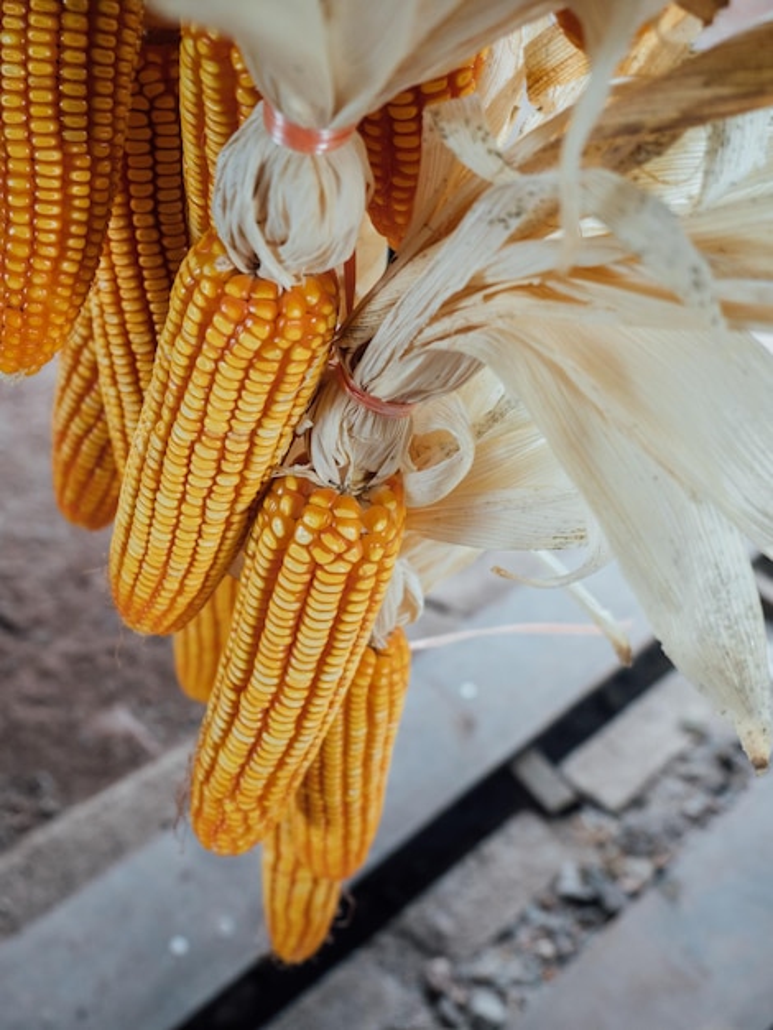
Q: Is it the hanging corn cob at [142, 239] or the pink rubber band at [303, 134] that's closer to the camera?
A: The pink rubber band
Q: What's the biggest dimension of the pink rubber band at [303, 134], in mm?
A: 26mm
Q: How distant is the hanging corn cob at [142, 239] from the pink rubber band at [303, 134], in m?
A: 0.124m
